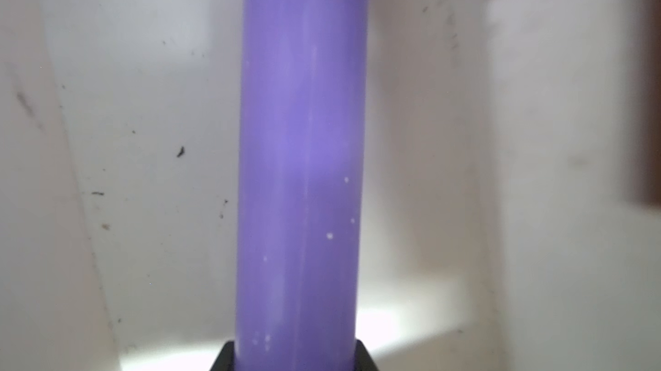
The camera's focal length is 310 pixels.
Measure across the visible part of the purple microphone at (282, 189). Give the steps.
Actual span ≈ 3.1 cm
Edges: (238, 189), (361, 189)
Span in pixels = 361 − 238 = 123 px
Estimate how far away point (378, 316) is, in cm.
13.9
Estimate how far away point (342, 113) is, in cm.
7.4
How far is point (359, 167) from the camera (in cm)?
7.9
